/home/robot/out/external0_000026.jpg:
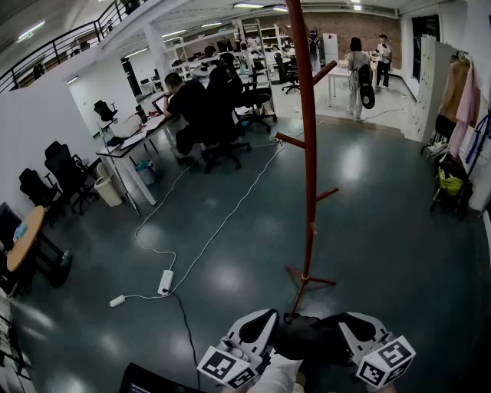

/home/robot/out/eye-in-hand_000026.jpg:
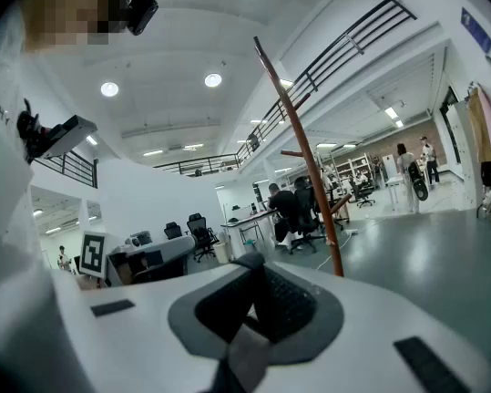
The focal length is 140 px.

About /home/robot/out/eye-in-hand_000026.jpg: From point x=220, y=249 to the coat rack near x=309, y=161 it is 2.69m.
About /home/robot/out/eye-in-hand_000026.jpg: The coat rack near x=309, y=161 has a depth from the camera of 0.44m.
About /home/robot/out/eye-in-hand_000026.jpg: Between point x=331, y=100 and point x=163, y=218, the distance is 5.52m.
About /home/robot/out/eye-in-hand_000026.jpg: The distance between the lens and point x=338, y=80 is 1.80m.
